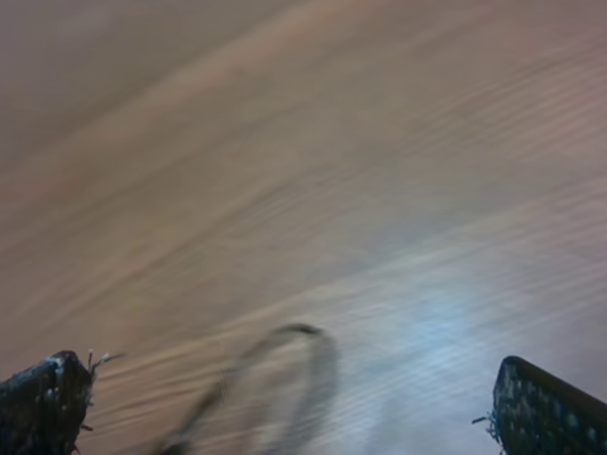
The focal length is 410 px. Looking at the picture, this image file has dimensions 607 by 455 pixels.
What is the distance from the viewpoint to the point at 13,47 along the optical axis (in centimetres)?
47.7

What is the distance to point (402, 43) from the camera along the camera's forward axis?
1.415 ft

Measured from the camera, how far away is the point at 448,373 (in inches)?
11.40

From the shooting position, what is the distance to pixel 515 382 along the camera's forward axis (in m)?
0.087

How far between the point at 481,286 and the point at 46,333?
44.1 cm

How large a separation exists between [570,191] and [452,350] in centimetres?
15.1

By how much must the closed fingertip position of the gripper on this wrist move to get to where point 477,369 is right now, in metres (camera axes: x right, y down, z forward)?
(0.122, 0.064, 0.190)

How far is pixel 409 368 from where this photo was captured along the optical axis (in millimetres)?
300

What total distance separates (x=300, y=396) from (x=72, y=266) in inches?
12.50

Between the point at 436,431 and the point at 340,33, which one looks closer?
the point at 436,431

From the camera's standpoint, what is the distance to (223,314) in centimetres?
37.3

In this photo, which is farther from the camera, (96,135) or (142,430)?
(96,135)

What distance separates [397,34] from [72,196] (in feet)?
1.446

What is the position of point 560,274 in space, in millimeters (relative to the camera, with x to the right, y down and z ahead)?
(181, 33, 290)

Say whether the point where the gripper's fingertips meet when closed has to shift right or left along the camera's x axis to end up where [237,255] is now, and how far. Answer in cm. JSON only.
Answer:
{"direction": "left", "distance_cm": 6.2}

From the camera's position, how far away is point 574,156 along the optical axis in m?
0.320

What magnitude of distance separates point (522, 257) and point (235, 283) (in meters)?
0.239

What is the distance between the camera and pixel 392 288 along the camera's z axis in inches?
12.91

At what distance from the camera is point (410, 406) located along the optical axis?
28.9cm

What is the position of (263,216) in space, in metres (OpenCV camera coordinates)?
(-0.039, -0.011, 0.402)

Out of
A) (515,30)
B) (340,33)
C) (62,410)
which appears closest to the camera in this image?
(62,410)

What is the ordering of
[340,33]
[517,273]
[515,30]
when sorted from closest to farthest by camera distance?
[517,273] → [515,30] → [340,33]

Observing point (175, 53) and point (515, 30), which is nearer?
point (515, 30)

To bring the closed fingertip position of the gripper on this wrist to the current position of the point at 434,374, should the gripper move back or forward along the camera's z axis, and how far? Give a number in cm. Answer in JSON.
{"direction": "forward", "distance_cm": 19.7}

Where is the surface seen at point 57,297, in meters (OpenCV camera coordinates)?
(-0.278, 0.079, 0.458)

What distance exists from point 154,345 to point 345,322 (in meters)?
0.186

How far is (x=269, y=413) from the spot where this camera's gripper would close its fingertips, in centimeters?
25.4
